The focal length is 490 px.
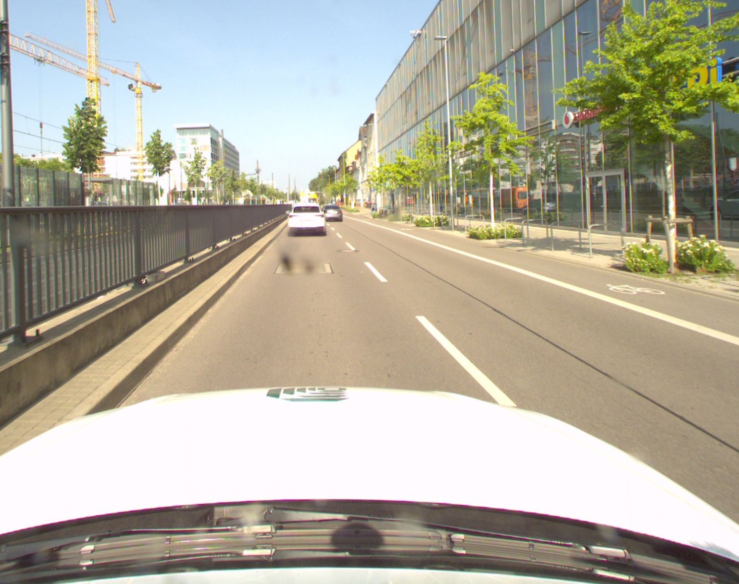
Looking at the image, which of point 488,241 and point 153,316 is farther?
point 488,241

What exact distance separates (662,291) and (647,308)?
169cm

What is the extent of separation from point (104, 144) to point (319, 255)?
11261 mm

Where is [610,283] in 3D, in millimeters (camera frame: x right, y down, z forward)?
(4321, -228, 9784)

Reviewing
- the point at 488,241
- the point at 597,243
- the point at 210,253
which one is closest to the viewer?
the point at 210,253

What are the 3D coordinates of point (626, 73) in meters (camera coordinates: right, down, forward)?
(5.49, -4.66, 10.76)

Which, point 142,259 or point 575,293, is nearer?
point 142,259

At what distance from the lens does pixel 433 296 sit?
321 inches

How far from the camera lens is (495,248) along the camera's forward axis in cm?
1630

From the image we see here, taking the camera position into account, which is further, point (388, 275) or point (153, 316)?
point (388, 275)

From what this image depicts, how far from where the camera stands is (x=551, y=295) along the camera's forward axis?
850cm

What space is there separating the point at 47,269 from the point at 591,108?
1251 centimetres

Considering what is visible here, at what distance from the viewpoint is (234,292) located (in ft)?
27.3

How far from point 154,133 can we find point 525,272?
82.5 feet

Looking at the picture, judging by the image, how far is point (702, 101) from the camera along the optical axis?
411 inches

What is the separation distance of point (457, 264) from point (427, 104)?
3558 cm

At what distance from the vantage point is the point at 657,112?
420 inches

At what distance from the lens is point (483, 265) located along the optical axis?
39.7ft

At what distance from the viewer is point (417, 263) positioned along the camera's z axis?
12.4 metres

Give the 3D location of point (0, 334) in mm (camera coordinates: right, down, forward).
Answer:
(-2568, 313, 3180)

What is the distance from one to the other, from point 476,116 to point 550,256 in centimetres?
765

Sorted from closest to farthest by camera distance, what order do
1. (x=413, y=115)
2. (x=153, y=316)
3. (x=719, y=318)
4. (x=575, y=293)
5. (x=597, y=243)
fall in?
(x=153, y=316), (x=719, y=318), (x=575, y=293), (x=597, y=243), (x=413, y=115)

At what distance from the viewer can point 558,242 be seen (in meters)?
17.3
